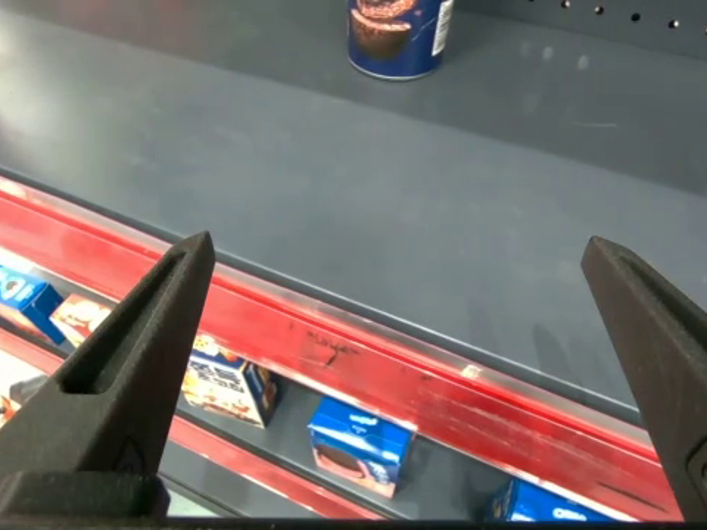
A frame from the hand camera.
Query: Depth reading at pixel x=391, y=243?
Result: The estimated depth of pixel x=391, y=243 from the camera is 0.253 m.
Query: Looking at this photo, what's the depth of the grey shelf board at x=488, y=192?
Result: From the look of it, the grey shelf board at x=488, y=192 is 0.276 m from the camera.
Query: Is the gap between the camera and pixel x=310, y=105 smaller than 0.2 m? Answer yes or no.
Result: No.
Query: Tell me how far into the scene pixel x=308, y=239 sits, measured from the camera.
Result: Measured from the camera, pixel x=308, y=239 is 0.255 m away.
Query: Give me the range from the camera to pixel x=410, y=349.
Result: The depth at pixel x=410, y=349 is 0.221 m.
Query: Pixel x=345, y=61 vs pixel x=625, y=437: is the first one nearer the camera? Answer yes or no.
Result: No.
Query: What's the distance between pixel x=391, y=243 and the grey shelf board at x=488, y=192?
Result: A string stretched from pixel x=391, y=243 to the grey shelf board at x=488, y=192 would measure 0.069 m.
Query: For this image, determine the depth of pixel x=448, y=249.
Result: The camera sees pixel x=448, y=249 at a depth of 0.251 m.
